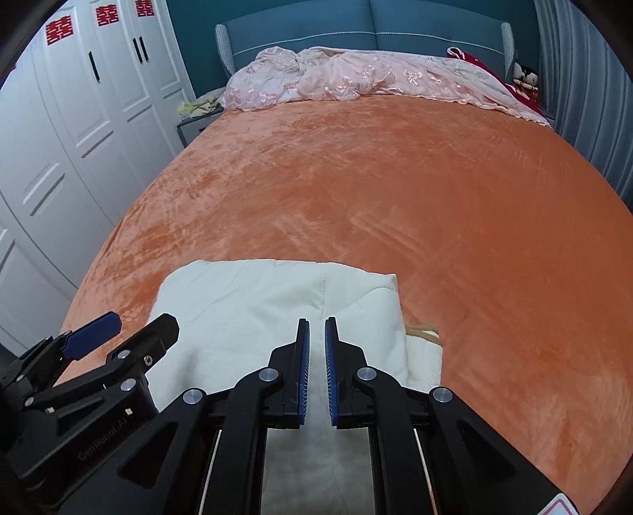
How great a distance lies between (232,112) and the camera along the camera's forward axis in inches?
39.53

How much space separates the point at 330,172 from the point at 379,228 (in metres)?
0.187

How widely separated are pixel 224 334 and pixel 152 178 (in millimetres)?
1560

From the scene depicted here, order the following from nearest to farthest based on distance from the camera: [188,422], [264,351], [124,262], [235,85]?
[188,422]
[264,351]
[124,262]
[235,85]

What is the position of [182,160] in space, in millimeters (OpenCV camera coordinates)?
(-463, -362, 694)

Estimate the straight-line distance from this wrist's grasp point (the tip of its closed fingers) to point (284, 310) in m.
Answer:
0.043

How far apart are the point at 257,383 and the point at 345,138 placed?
2.071 feet

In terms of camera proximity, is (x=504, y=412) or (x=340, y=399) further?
(x=504, y=412)

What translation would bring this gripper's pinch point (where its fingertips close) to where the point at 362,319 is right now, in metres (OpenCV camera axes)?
(0.026, -0.004, 0.019)

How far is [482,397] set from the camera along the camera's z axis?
183 millimetres

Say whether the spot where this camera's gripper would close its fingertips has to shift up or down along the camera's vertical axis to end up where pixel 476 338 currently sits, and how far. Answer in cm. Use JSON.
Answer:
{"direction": "down", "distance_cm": 4.4}

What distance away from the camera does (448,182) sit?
1.321 ft

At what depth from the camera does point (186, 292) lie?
20.7 cm

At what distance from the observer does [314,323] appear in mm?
154

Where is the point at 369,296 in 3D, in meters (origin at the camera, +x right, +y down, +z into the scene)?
(0.034, 0.020, 0.157)

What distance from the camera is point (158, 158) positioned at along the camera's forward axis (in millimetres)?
1238

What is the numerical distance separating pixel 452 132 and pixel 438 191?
0.347 meters

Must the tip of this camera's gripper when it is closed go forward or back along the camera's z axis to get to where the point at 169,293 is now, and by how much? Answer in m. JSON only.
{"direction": "forward", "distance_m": 0.085}

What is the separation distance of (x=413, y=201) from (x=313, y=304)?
300 mm

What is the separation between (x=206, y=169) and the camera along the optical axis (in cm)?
59.5

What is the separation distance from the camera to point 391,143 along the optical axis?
524mm

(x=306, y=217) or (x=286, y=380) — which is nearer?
(x=286, y=380)

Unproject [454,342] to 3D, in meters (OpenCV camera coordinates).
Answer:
(0.149, 0.082, 0.229)

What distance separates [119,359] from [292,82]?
47.77 inches

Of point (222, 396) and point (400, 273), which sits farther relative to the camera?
point (400, 273)

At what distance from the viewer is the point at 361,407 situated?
0.217ft

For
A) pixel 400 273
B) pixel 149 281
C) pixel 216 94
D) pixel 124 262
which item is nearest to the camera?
pixel 400 273
